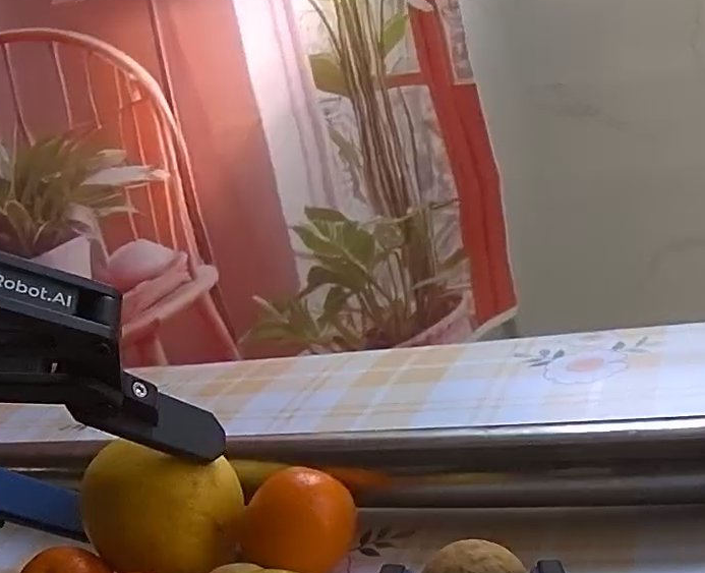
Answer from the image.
Query: Could you estimate how far point [449, 421] is from the camera (cm)? Leave out the unit.
Result: 31.6
Query: What depth would a depth sensor at the camera report for point [296, 240] (cm)? Leave out the unit.
Result: 98.4
Query: Depth reading at point [400, 176] (cm)? Leave out the unit.
Result: 106.8
Query: Q: distance between point [223, 419] and point [296, 240] (cm)? Leave out the unit.
Result: 61.6
